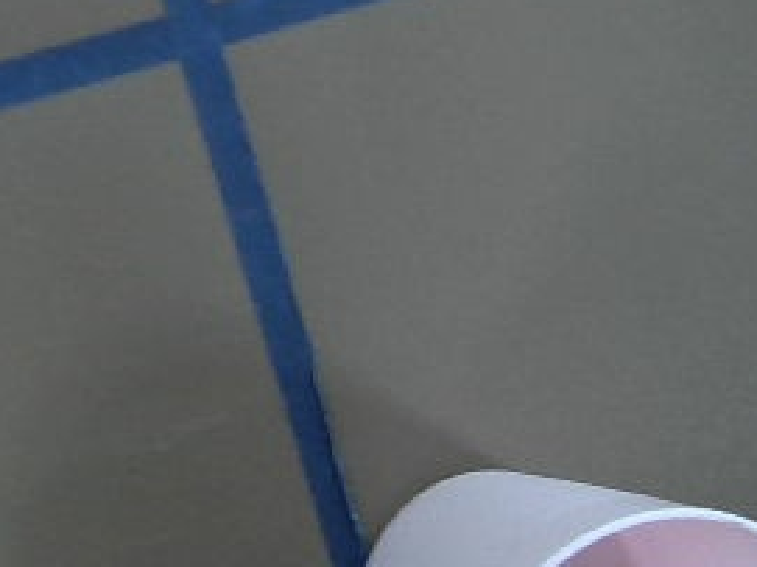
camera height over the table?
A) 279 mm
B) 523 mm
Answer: A
